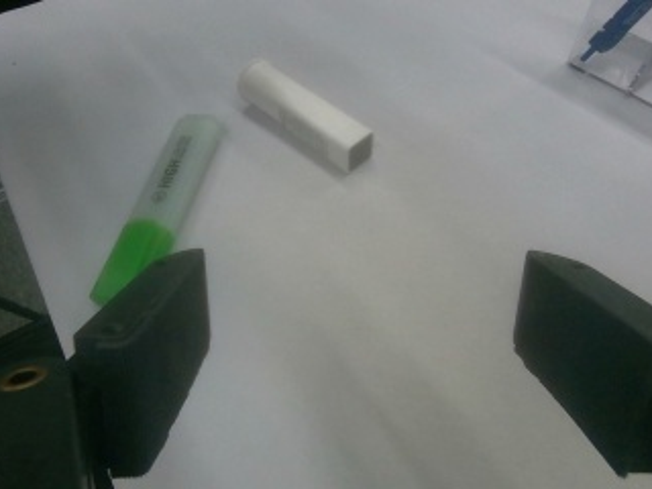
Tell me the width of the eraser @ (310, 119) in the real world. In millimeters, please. The eraser @ (310, 119) measures 24 millimeters across.
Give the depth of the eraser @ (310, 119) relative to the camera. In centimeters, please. Looking through the camera, the eraser @ (310, 119) is about 23.2 centimeters away.
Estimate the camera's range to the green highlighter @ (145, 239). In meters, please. The z-distance from the camera to the green highlighter @ (145, 239) is 0.204 meters.
